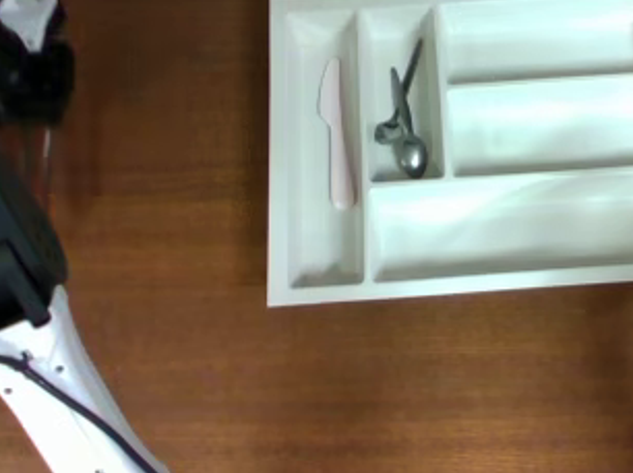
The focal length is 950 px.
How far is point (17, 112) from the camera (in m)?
0.84
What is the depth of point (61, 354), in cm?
60.8
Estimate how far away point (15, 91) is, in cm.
82.2
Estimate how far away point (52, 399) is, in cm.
61.2
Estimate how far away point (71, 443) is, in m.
0.63
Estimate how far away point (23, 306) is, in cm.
58.2
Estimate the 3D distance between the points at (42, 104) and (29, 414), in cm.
32.1
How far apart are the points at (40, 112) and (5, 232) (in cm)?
32.4
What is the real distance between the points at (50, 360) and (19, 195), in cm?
11.0
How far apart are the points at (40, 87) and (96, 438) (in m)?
0.35
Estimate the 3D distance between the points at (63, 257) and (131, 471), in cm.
16.0
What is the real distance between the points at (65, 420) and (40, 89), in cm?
34.1
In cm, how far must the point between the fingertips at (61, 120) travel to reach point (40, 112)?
8.4
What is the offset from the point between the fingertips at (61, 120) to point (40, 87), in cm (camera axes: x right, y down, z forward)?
2.1, -2.8, -9.6
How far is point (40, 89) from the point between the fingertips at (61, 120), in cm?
10.2
